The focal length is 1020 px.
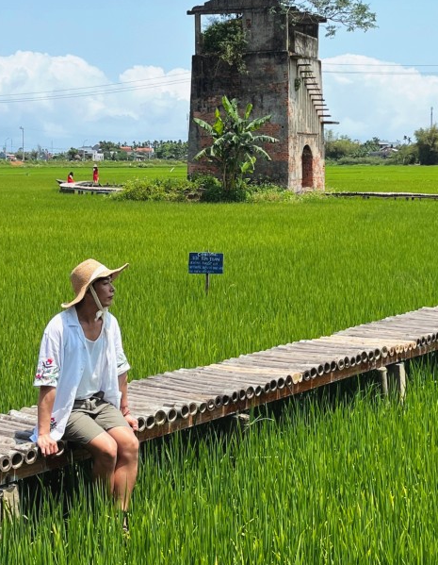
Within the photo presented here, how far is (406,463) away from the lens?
441cm

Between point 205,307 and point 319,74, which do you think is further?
point 319,74

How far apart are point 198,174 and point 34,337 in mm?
22177

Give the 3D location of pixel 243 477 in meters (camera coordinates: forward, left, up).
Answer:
(4.36, -0.11, -0.81)

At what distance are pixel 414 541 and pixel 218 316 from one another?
4820 mm

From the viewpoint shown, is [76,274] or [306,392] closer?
[76,274]

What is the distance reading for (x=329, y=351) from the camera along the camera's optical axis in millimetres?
5798

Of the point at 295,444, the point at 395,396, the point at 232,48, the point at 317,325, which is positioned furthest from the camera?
the point at 232,48

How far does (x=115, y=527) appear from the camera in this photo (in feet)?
12.1

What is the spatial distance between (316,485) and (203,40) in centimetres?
2647

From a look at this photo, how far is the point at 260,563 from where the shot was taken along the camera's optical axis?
3327mm

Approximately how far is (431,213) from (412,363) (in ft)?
50.5

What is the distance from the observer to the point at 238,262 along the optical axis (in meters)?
12.3

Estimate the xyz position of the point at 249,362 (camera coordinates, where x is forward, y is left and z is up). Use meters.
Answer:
(5.59, -0.17, -0.43)

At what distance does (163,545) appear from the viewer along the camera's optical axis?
357 centimetres

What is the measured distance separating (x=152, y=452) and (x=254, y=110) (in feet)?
81.9

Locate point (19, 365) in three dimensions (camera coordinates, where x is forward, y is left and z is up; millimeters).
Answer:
(6406, 1215, -500)

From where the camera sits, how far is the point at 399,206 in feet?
81.3

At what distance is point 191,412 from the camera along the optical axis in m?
4.60

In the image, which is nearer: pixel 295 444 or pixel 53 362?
pixel 53 362

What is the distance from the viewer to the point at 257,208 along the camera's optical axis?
2384 centimetres

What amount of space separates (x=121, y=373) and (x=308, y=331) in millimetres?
3309

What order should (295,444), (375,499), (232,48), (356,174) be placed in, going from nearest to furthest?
(375,499) → (295,444) → (232,48) → (356,174)
